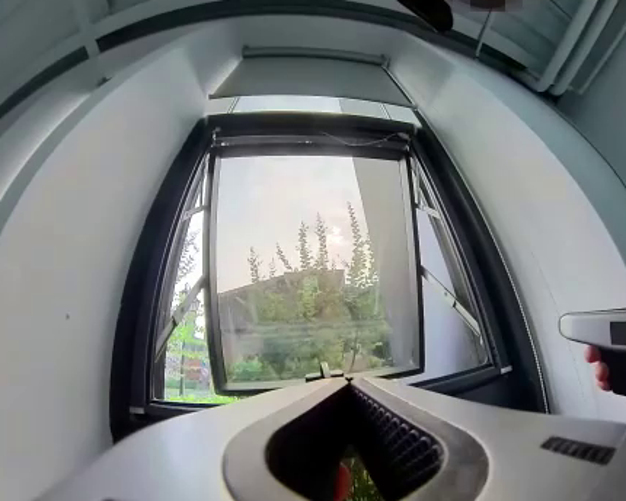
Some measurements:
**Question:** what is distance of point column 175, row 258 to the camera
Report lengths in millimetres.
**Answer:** 530 millimetres

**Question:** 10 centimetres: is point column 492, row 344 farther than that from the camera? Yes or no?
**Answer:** Yes

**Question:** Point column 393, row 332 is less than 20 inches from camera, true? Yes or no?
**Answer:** No

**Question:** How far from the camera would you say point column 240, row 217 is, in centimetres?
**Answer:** 71.7 centimetres

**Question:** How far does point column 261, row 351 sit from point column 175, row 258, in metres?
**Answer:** 0.372 metres

